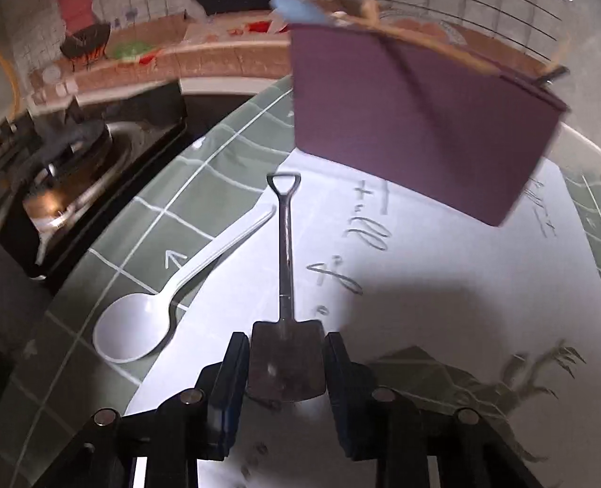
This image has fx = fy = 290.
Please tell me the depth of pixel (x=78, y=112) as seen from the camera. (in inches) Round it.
11
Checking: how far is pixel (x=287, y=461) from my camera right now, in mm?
94
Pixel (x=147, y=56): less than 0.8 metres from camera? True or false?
true
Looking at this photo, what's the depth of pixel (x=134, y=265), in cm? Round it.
15
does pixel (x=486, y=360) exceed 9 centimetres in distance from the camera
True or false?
true
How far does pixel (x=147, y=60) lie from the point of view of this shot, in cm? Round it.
37
